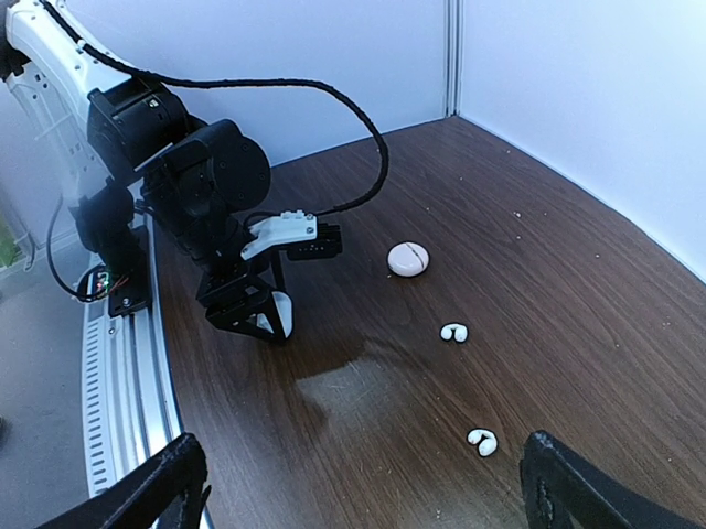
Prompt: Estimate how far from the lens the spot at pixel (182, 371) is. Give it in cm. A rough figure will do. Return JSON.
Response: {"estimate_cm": 38}

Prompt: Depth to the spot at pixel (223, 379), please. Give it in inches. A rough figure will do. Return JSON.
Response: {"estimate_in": 15}

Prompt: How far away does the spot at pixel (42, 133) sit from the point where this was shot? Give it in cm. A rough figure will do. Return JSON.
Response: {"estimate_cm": 31}

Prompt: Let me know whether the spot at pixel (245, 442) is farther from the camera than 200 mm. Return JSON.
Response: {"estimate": true}

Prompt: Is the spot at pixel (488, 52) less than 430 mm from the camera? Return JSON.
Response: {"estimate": false}

